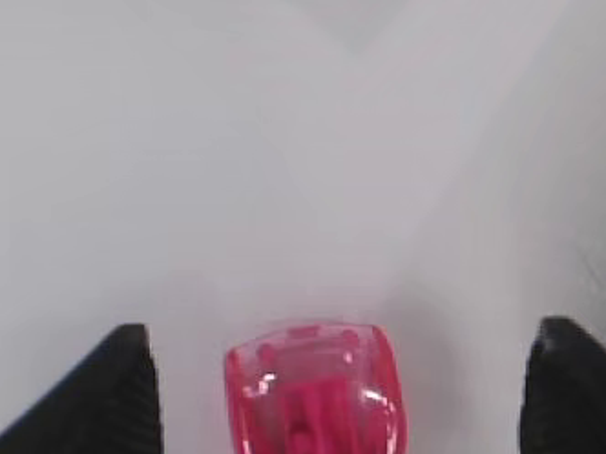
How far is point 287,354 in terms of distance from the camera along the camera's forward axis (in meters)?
0.20

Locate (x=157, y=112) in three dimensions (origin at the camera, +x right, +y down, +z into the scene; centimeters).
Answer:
(-3.5, -2.8, 21.4)

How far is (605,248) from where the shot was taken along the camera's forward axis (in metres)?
0.22

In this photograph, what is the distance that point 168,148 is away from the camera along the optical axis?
0.21 m

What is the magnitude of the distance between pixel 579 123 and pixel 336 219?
0.07m

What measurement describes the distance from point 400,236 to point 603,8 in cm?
8.5

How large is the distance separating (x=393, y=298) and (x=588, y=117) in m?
0.07

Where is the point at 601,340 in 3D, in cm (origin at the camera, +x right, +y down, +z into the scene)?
(7.4, 2.8, 22.1)

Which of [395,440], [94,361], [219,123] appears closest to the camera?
[94,361]

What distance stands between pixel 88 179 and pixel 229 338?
4.9cm

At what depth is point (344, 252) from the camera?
0.22m

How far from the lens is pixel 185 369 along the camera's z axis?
20.7 centimetres

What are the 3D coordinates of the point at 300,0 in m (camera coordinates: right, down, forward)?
(-0.001, -0.057, 0.223)

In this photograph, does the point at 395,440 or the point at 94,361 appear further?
the point at 395,440

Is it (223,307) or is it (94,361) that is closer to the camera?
(94,361)

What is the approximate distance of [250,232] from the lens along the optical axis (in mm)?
213

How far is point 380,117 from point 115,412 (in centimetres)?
13.7

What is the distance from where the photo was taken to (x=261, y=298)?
212 mm

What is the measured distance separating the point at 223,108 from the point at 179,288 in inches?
1.75

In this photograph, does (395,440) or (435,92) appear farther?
(435,92)

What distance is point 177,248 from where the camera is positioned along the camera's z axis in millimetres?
211

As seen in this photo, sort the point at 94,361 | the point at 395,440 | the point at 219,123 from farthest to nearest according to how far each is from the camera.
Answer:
the point at 219,123, the point at 395,440, the point at 94,361

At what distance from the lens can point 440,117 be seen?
0.22 m
